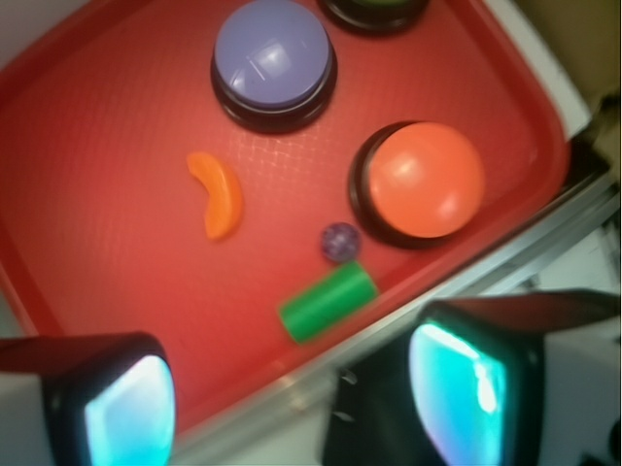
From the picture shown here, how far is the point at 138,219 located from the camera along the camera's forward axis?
22.4cm

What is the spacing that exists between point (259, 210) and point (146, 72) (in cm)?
13.3

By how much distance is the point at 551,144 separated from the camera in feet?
0.735

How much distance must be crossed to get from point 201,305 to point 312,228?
0.094 metres

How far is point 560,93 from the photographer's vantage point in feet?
0.778

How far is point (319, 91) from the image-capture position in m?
0.204

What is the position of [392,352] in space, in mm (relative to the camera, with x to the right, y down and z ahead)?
(64, 77, 210)

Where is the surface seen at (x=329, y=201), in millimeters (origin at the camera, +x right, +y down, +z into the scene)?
(24, -25, 225)

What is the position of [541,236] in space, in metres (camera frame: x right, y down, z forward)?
(0.176, -0.001, 0.219)

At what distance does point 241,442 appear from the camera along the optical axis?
0.218 m

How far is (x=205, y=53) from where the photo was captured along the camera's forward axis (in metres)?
0.229

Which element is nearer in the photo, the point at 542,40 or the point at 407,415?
the point at 407,415

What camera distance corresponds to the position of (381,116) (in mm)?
228

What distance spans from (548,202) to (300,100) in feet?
0.634

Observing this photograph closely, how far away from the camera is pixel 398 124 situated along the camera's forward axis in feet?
0.682

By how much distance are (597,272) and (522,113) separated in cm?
13.5

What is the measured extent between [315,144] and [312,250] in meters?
0.075

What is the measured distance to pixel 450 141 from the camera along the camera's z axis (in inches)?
7.64

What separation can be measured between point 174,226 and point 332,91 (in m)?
0.144
